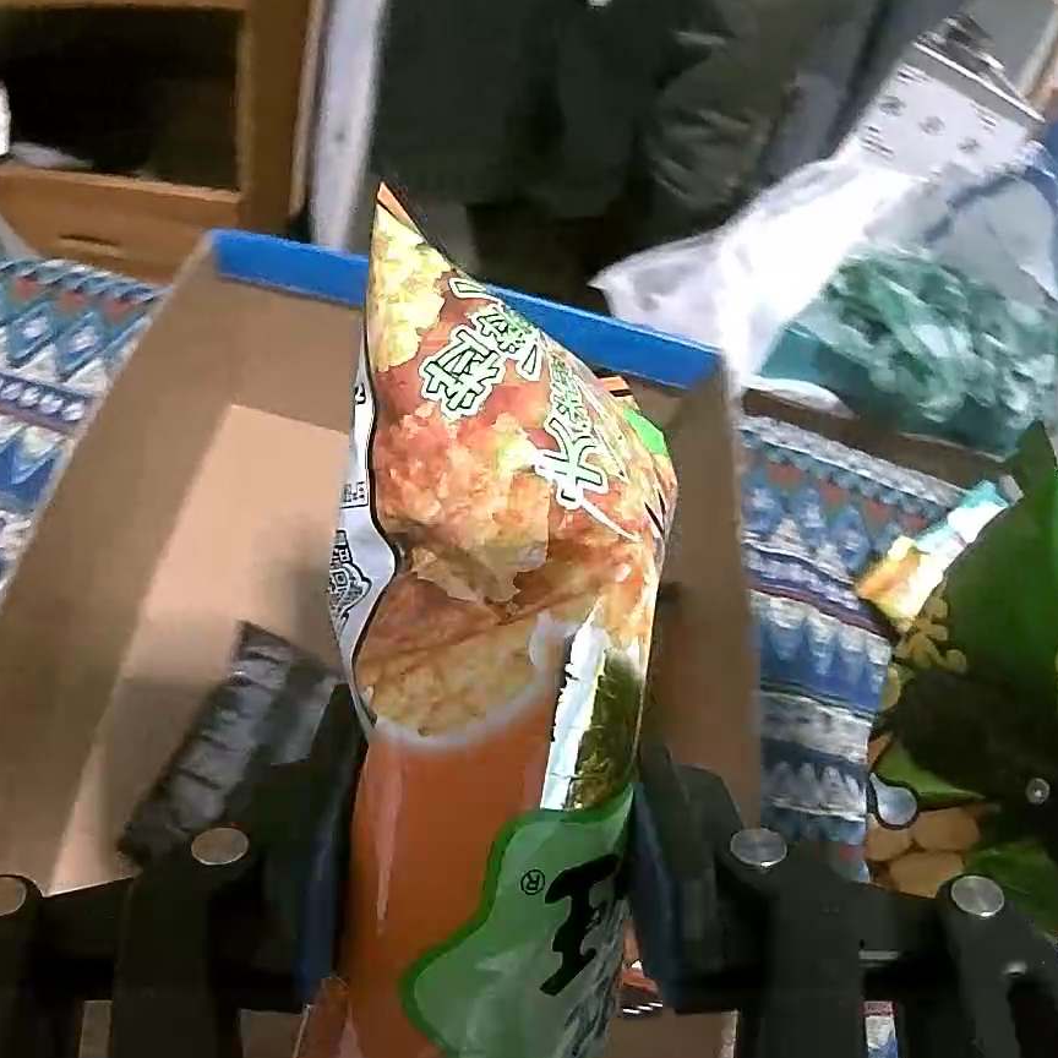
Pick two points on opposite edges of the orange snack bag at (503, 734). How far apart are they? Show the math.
Real size ≈ 3.6 cm
Edges: (363, 719), (635, 750)
Size in the image = sqrt((635 - 363)^2 + (750 - 719)^2) = 274 px
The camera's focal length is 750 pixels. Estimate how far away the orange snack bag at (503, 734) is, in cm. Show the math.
Distance from the camera = focal length * real size / size in the image = 750 * 3.6 / 274 = 9.9 cm
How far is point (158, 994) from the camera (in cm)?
5.4
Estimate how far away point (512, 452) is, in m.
0.099
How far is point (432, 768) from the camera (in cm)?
8.8
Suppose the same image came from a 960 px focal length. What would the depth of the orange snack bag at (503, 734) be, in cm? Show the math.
Distance from the camera = focal length * real size / size in the image = 960 * 3.6 / 274 = 12.6 cm
